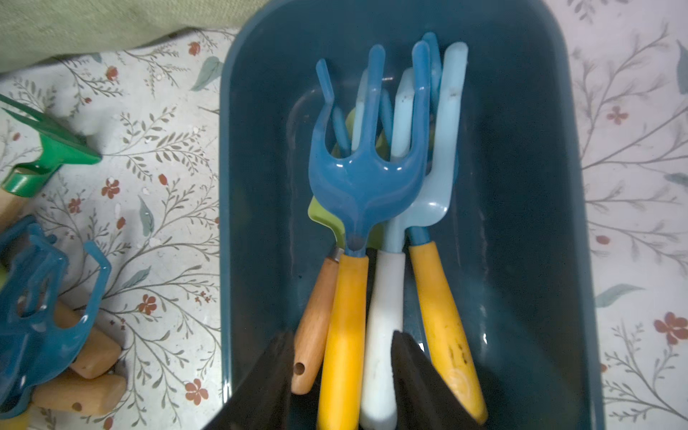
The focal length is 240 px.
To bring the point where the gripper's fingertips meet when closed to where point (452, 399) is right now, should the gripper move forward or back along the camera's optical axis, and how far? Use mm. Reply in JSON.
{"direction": "back", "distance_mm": 32}

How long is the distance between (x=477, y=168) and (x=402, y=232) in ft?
0.234

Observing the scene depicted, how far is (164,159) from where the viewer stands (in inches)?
7.83

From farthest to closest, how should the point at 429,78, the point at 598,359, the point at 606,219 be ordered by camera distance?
the point at 606,219 → the point at 429,78 → the point at 598,359

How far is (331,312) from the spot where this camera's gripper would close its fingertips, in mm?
51

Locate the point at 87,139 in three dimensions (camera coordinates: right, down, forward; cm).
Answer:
(-22.0, -5.7, 20.8)

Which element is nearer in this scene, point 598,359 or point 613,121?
point 598,359

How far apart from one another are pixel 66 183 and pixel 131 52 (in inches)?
4.73

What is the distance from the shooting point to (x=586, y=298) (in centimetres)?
10.0

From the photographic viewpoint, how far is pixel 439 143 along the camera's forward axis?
14.5 cm

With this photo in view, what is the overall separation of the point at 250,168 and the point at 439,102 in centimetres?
11.9

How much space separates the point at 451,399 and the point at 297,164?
6.08 inches

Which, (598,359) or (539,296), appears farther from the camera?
(539,296)

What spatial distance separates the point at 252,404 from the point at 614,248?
0.228 metres

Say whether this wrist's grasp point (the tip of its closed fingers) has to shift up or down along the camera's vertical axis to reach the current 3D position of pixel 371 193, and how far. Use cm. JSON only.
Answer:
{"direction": "up", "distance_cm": 6.0}

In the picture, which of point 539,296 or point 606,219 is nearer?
point 539,296

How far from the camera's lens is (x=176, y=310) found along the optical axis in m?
0.190

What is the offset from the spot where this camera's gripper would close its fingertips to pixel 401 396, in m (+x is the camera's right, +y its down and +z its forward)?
(0.021, 0.011, -0.010)

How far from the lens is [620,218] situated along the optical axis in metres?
0.160

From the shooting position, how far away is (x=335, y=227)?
16.6 centimetres

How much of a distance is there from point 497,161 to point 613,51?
0.119m

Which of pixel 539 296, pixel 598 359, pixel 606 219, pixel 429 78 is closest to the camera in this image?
pixel 598 359

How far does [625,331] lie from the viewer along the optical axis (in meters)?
0.156

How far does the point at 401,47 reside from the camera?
0.152 m

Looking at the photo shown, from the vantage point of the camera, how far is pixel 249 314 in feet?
0.437

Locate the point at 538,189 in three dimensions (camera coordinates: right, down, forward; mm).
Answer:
(99, -10, 120)

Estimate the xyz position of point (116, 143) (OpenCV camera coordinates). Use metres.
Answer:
(-0.192, -0.053, 0.204)
